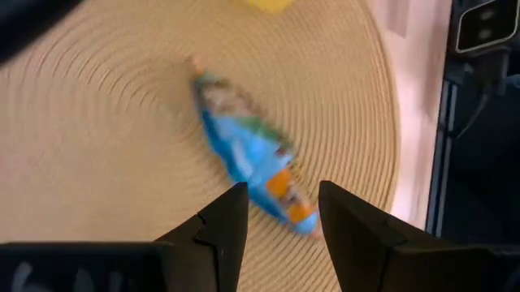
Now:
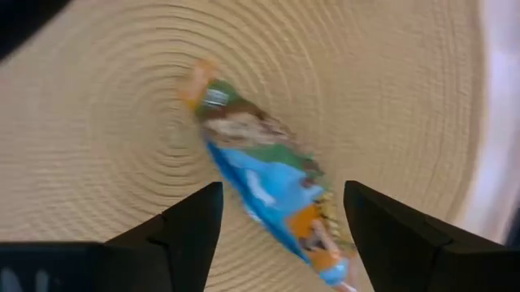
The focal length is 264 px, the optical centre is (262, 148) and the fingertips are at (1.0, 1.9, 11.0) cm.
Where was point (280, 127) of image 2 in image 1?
[255, 104]
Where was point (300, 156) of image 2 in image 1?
[274, 130]
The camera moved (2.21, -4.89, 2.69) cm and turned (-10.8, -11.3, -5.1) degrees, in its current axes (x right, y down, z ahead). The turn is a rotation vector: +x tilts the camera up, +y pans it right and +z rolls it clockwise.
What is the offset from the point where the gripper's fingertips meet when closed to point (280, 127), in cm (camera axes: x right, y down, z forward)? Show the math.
Match in image 1: (255, 104)
Lens distortion: small
With the camera's turn undone = (255, 104) rotated by (10.8, 11.3, 5.1) degrees = (315, 51)
Parallax in y = 51 - 127 = -76 px
Pixels from centre = 51 - 148 = -97 px
Depth = (focal length × move down - pixels from centre × move ahead) / parallax = (264 × (-4.89) - (-97) × 2.69) / (-76) = (-1290.96 - (-260.93)) / (-76) = -1030.03 / (-76) = 13.6 cm
Right of the camera = (x - centre x) × depth / focal length = (280 - 262) × 13.6 / 264 = 0.9 cm
Down from the camera = (y - centre y) × depth / focal length = (127 - 148) × 13.6 / 264 = -1.1 cm
Offset = (right, down, depth) - fingertips = (0.9, -1.1, 13.6) - (1.0, 1.9, 11.0) = (-0.1, -3.0, 2.6) cm
If I closed now, would that point be between the fingertips? no
